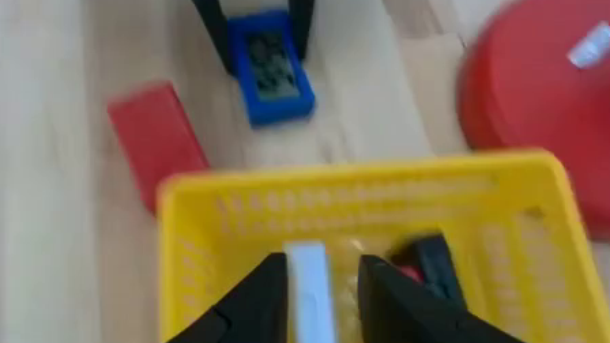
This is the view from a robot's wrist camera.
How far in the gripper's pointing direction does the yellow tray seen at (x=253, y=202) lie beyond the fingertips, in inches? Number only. 2.8
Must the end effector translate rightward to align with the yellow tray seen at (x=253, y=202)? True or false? false
